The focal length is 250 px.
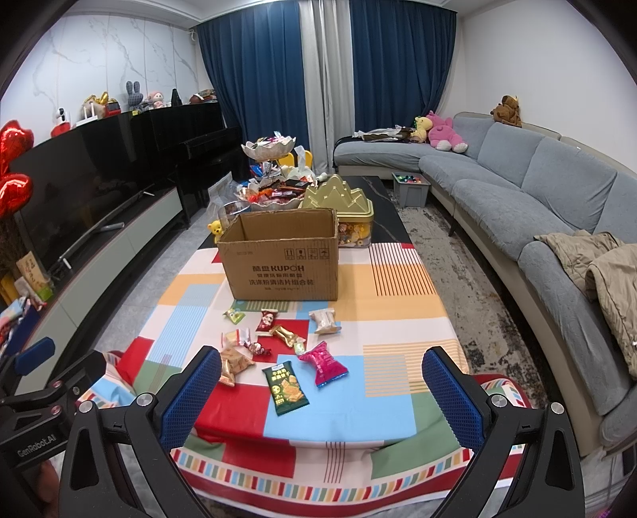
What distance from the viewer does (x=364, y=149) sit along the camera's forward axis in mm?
1898

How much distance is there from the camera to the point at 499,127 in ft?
4.56

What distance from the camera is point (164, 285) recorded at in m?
1.26

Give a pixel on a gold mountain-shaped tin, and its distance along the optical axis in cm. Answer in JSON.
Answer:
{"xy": [346, 207], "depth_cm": 61.6}

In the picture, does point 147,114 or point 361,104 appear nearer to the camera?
point 147,114

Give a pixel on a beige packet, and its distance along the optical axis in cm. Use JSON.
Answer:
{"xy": [325, 320], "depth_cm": 44.1}

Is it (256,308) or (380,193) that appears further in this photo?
(380,193)

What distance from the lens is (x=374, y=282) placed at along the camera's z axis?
1.838ft

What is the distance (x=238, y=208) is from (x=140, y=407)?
65.8cm

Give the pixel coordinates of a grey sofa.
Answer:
(537, 207)

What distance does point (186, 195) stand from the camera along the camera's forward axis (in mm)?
1816

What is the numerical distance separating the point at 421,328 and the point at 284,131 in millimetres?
2716

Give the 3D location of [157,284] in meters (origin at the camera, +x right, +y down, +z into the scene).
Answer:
(-1.022, 0.064, 1.278)

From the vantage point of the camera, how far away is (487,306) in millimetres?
962

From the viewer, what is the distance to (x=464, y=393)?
71 millimetres

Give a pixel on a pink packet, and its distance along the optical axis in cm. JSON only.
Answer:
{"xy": [322, 363], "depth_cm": 36.8}

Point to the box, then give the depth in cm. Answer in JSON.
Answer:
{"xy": [285, 264], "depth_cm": 46.0}

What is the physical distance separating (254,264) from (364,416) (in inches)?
13.14

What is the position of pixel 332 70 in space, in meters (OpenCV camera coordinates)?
(0.111, -2.249, 2.023)

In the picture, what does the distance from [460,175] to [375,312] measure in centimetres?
128.9

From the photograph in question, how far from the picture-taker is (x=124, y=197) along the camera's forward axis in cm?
133.6

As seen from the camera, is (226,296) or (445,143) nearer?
(226,296)
